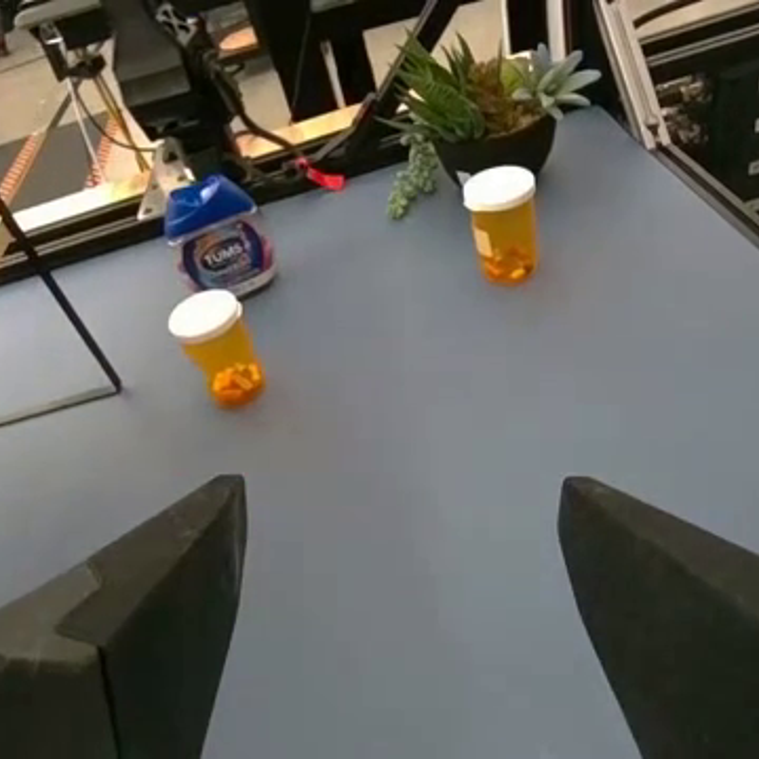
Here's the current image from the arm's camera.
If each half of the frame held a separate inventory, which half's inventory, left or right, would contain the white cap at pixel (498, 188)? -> right
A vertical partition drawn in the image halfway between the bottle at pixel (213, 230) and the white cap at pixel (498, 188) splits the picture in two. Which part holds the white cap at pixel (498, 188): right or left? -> right
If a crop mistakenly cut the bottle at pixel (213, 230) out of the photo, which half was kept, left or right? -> right
